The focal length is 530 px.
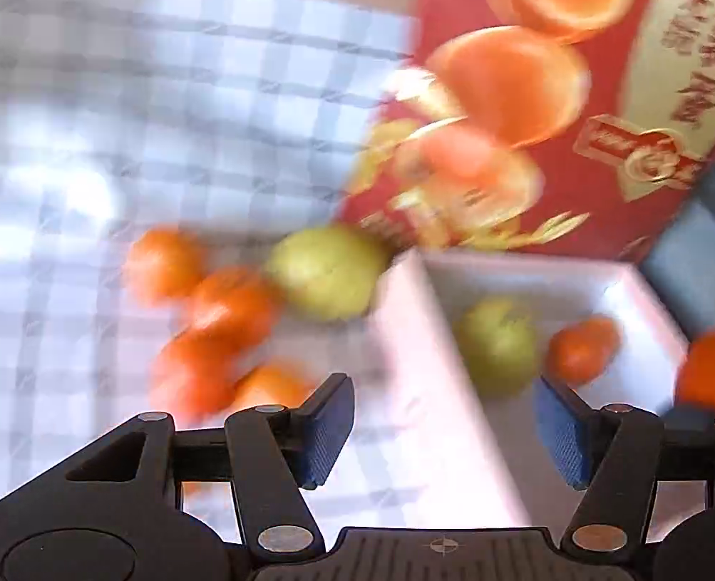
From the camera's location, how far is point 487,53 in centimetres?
27.8

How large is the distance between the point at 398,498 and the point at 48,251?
250 mm

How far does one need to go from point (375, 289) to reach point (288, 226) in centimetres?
8.3

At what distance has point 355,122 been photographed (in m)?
0.387

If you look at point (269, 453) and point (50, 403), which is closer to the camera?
point (269, 453)

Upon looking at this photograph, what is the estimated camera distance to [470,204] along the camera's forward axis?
33.5 centimetres

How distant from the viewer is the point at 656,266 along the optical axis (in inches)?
16.80

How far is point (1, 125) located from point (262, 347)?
21.5 centimetres

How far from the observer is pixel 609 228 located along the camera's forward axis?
35.0 cm

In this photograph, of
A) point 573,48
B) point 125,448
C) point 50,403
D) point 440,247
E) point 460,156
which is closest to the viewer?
point 125,448

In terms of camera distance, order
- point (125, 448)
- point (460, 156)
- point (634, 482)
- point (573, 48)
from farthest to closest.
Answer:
point (460, 156) → point (573, 48) → point (125, 448) → point (634, 482)

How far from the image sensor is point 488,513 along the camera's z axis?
0.222 meters

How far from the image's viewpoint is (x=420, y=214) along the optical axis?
13.93 inches

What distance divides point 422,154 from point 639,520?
29.5cm

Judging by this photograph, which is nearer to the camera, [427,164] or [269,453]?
[269,453]

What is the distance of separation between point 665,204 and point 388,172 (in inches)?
8.09

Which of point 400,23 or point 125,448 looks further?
point 400,23

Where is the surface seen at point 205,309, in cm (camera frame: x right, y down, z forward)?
(-7.9, 1.0, 27.0)

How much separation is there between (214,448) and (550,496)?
24.7 centimetres

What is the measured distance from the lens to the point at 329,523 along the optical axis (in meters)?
0.241

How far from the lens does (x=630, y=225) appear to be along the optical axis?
0.351 meters

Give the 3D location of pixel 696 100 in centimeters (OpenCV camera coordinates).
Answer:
(22.0, -12.4, 28.1)

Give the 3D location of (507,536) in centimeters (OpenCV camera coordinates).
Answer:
(1.8, 3.2, 6.1)
